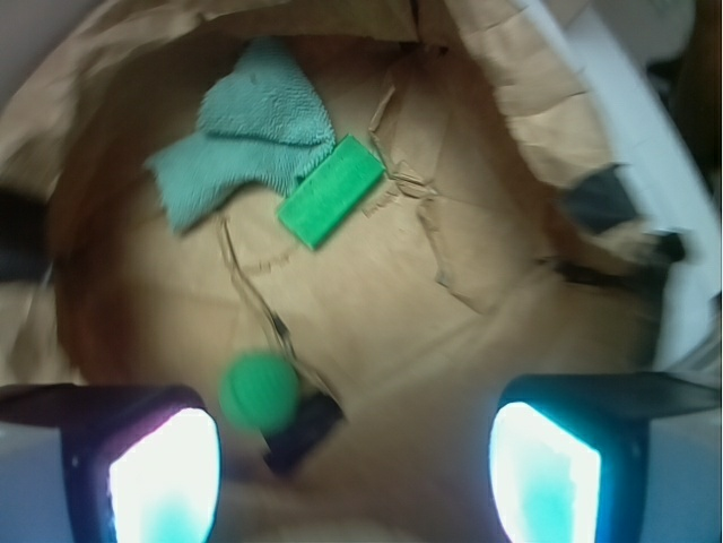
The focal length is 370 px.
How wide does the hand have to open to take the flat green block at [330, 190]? 30mm
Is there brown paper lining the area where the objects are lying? Yes, there is.
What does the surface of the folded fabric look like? It has a fuzzy, nubby texture with small raised loops.
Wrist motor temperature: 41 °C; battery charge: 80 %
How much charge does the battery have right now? The battery charge is at 80 %.
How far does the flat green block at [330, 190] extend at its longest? 63mm
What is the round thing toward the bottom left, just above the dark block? It is a green ball-like object, a bit blurry in the picture.
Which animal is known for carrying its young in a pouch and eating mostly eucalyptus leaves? The koala carries its young in a pouch and eats mostly eucalyptus leaves.
